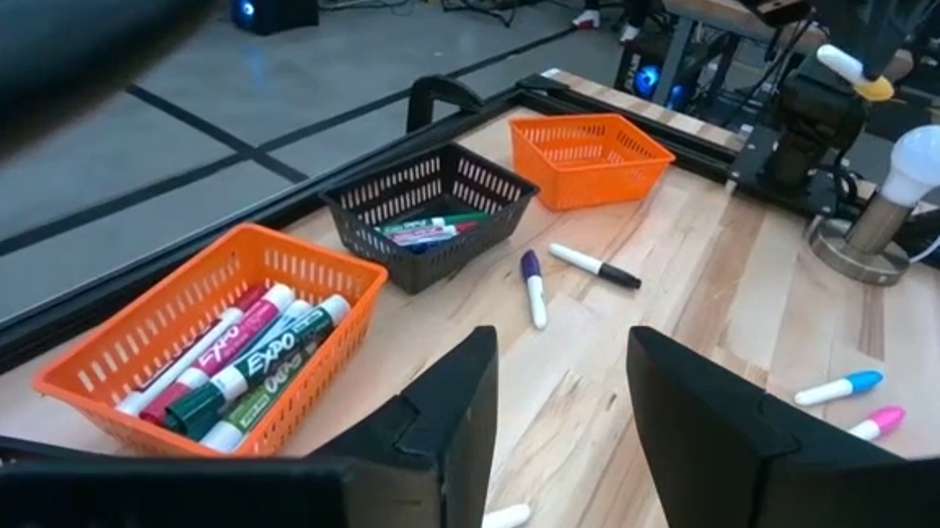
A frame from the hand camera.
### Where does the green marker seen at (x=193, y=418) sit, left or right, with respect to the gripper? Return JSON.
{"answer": "left"}

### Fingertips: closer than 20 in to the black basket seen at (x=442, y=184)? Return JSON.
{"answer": true}

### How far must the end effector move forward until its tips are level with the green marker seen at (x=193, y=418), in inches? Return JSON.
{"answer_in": 5.3}

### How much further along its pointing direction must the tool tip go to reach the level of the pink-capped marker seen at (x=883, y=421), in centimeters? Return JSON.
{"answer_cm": 22.3}

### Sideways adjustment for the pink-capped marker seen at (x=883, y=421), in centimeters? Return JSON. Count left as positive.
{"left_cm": -25.4}

